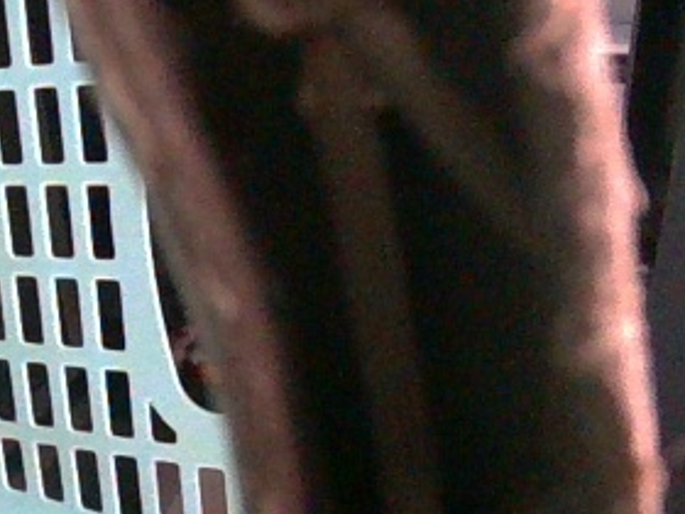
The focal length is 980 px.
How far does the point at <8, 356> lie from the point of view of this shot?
287 mm

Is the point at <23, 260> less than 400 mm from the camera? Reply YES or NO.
YES

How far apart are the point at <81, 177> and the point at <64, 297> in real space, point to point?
36 mm

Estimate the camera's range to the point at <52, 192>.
274 mm

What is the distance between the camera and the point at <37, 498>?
294 mm

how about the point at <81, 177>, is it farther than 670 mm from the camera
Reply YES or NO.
NO

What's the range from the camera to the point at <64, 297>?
277 mm

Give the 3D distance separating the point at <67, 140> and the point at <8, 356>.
70 mm

